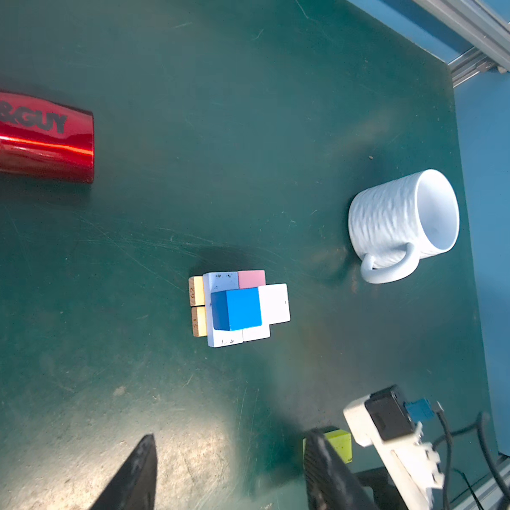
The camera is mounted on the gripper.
Input: If the photo is cropped starting at the lower edge, would the mug be removed before the yellow-green block located at [339, 438]?
A: no
B: yes
Output: A
Input: To crop the mug out of the photo while keeping the yellow-green block located at [339, 438], which edge should you trim from: bottom or top?
A: bottom
B: top
Output: B
Input: If the mug were pushed a little toward the left edge of the frame, would it get farther from the centre?
A: no
B: yes
Output: A
Input: Would turning the camera to the left make the yellow-green block located at [339, 438] drift toward the edge of the frame?
A: no
B: yes
Output: B
